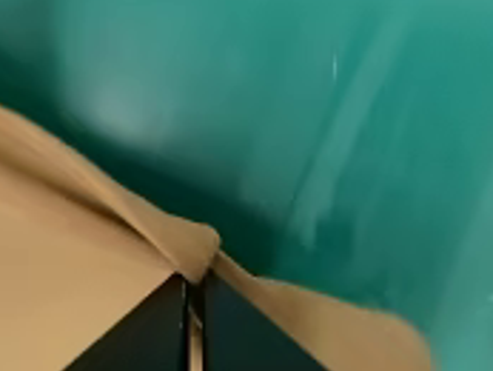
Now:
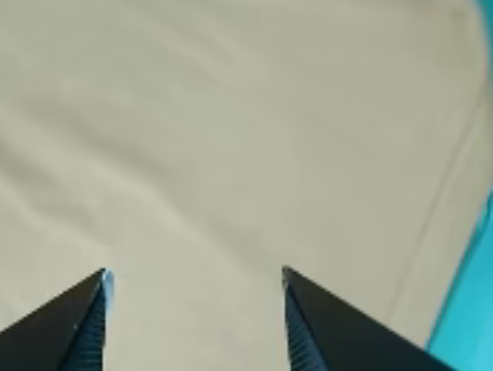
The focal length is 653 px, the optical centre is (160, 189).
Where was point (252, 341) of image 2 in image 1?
out of view
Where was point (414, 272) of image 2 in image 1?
out of view
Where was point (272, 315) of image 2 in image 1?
out of view
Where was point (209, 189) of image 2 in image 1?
out of view
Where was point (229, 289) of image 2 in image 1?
out of view
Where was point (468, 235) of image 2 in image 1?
out of view
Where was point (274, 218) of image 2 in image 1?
out of view
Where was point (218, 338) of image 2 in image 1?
out of view
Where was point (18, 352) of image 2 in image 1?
on the gripper
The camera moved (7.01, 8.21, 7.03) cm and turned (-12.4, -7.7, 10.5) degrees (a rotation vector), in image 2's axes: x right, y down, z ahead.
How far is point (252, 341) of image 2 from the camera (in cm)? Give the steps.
Same point in image 1: out of view, so can't triangulate
Estimated depth ≈ 36.7 cm
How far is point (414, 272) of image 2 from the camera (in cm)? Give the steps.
Same point in image 1: out of view, so can't triangulate
Estimated depth ≈ 33.1 cm
